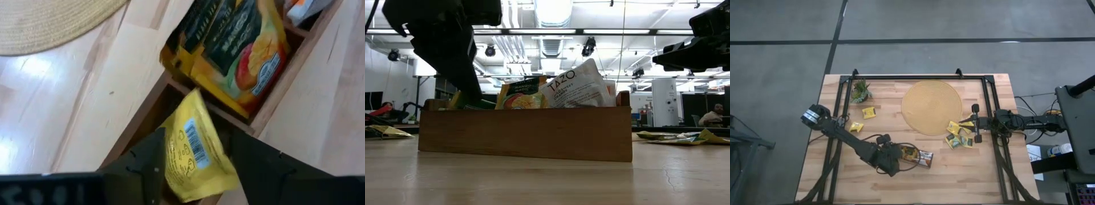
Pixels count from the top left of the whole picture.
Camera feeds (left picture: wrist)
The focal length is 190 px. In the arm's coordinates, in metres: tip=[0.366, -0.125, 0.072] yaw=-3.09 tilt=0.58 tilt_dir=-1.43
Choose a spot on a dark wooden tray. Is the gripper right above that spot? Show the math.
Dark wooden tray: at (274, 97)
Spot straight below the gripper: (201, 136)
Error right in the image ≈ 0.048 m
Error up in the image ≈ 0.025 m
Image right, in the arm's axes = (cos(yaw), sin(yaw)) = (cos(-3.09), sin(-3.09)) = (-0.999, -0.052)
Image up, in the arm's axes = (-sin(yaw), cos(yaw)) = (0.052, -0.999)
Move = error right × image right + error up × image up = 0.048 × (-0.999, -0.052) + 0.025 × (0.052, -0.999) = (-0.047, -0.027) m
Target = tip + move = (0.366, -0.125) + (-0.047, -0.027) = (0.319, -0.152) m
Distance to move = √((-0.047)² + (-0.027)²) = 0.054 m
Lined up (within 0.02 m)? 0.054 ≥ 0.02, so no
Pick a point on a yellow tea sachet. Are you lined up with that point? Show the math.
Yellow tea sachet: at (193, 148)
Spot straight below the gripper: (201, 136)
Error right in the image ≈ -0.004 m
Error up in the image ≈ -0.007 m
Image right, in the arm's axes = (cos(yaw), sin(yaw)) = (cos(-3.09), sin(-3.09)) = (-0.999, -0.052)
Image up, in the arm's axes = (-sin(yaw), cos(yaw)) = (0.052, -0.999)
Move = error right × image right + error up × image up = -0.004 × (-0.999, -0.052) + (-0.007) × (0.052, -0.999) = (0.004, 0.007) m
Target = tip + move = (0.366, -0.125) + (0.004, 0.007) = (0.370, -0.118) m
Distance to move = √(0.004² + 0.007²) = 0.008 m
Lined up (within 0.02 m)? 0.008 < 0.02, so yes
